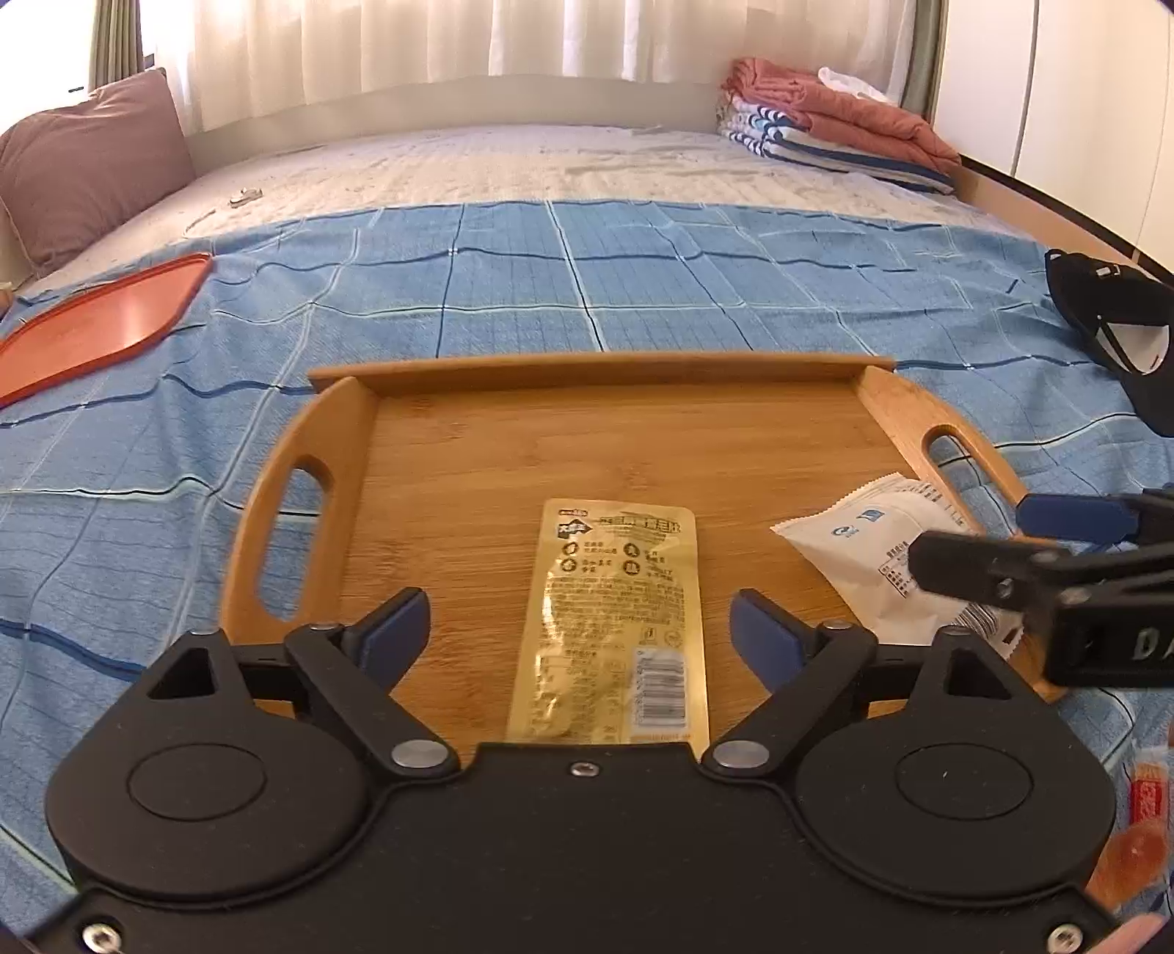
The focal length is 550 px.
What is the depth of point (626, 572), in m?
0.210
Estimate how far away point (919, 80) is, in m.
1.138
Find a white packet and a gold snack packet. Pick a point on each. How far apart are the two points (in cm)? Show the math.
White packet: pixel (874, 558), depth ≈ 19.4 cm
Gold snack packet: pixel (613, 621), depth ≈ 19.3 cm
Gap in the image plane ≈ 10.6 cm
Depth gap = 19.4 − 19.3 = 0.1 cm
Total distance = √(gap in the image plane² + depth gap²) = √(10.6² + 0.1²) = 10.6 cm
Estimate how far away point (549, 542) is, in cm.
22.1
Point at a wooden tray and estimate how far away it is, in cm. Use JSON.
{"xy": [624, 434], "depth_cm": 28.5}
